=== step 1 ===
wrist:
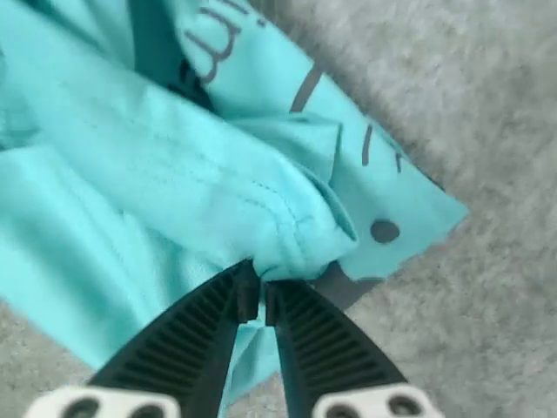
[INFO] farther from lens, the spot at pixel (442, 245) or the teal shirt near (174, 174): The spot at pixel (442, 245).
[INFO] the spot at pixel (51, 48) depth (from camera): 112 millimetres.
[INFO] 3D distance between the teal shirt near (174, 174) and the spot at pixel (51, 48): 49 millimetres.
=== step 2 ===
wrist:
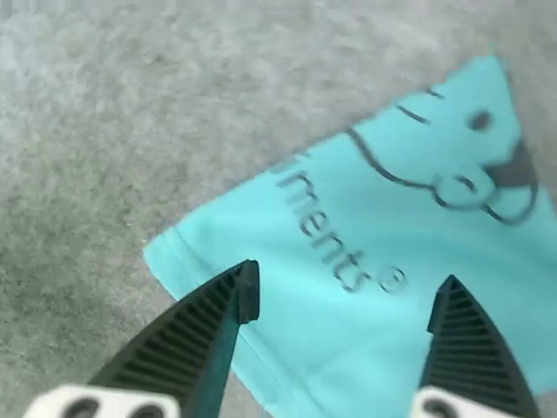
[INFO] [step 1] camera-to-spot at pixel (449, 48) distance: 137 millimetres.
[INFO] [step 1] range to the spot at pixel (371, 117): 143 millimetres.
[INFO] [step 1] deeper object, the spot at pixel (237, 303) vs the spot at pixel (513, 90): The spot at pixel (513, 90).
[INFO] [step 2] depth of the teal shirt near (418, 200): 188 millimetres.
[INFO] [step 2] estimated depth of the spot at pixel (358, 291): 195 millimetres.
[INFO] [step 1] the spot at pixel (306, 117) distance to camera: 127 millimetres.
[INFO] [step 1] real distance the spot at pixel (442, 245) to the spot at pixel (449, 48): 75 millimetres.
